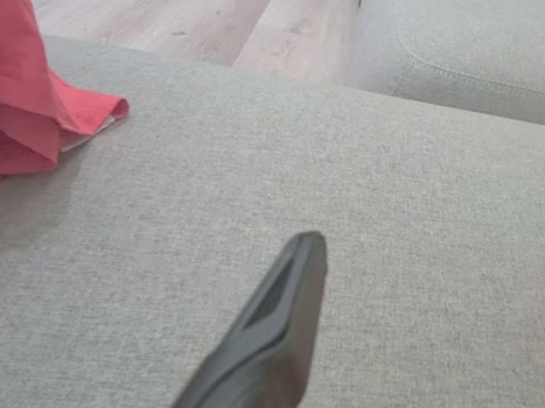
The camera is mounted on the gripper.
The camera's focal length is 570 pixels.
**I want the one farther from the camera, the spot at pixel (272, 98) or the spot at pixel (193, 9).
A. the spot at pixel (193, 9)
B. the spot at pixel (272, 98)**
A

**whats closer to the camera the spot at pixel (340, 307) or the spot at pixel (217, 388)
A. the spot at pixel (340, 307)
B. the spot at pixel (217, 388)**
B

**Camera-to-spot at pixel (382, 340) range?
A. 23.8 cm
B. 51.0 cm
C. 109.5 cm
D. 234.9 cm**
A

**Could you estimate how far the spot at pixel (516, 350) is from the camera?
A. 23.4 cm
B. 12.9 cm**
A

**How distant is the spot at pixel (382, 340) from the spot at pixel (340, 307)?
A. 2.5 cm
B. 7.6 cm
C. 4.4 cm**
A

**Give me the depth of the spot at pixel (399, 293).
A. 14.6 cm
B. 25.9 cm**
B

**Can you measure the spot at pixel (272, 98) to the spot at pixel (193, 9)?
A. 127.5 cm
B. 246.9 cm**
A

